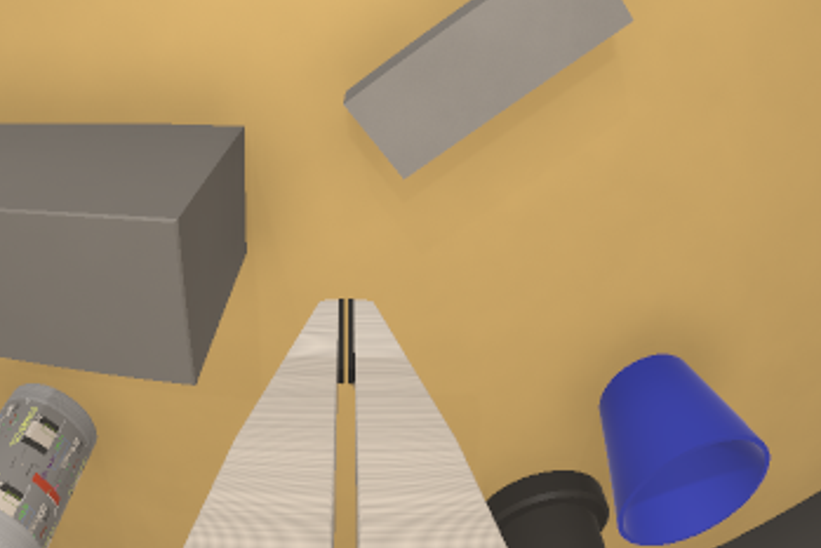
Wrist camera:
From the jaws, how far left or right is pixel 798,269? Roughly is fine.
Maybe 10 inches right.
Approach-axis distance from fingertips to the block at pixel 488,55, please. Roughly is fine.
Close to 4 inches.
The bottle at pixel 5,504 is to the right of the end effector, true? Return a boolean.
False
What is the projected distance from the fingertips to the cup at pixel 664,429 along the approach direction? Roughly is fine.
Around 2 inches to go.
